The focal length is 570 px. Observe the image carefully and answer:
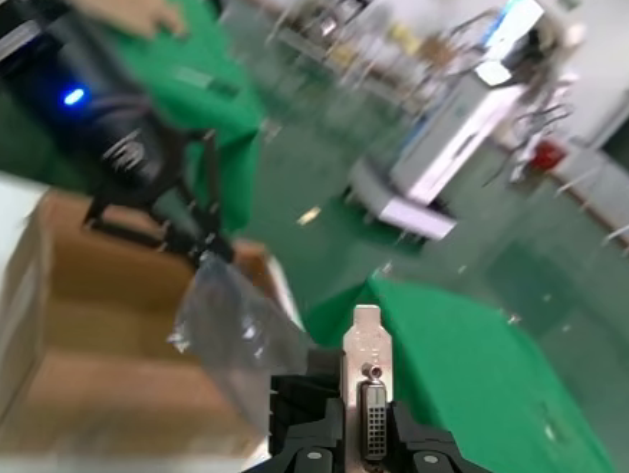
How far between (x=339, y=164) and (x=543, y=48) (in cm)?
155.8

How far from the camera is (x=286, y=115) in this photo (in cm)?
413.5

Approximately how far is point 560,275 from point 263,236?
10.864 feet

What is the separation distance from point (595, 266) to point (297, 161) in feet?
12.216

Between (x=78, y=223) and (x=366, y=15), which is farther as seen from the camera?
(x=366, y=15)

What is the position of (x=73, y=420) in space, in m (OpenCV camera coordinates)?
(-0.238, 0.182, 0.573)

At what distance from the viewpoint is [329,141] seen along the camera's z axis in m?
4.278

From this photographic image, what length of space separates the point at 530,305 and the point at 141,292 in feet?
12.098

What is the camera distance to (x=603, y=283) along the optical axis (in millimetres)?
5464

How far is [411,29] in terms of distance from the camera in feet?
20.824

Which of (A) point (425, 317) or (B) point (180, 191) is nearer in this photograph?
(B) point (180, 191)

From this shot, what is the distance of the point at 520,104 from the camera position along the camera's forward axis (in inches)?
127.86

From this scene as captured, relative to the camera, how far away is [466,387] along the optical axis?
1237mm

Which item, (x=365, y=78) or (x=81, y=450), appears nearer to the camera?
(x=81, y=450)

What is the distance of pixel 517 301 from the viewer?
12.822 ft

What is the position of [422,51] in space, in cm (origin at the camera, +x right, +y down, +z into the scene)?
(118.9, -203.1, 603.7)

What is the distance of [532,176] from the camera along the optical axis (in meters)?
7.351

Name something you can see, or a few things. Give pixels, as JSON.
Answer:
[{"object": "bracket", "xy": [366, 423]}]
